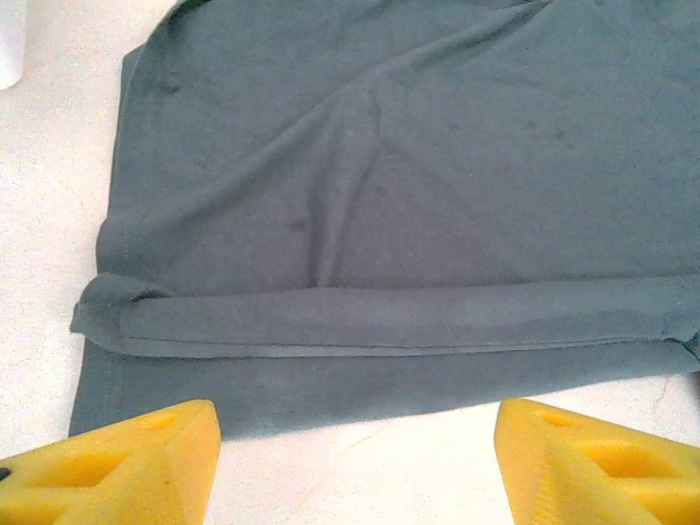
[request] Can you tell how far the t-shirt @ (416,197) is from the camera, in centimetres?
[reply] 30.3 centimetres
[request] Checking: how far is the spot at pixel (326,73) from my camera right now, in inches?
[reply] 12.7 inches
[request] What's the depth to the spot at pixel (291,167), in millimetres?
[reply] 290 millimetres
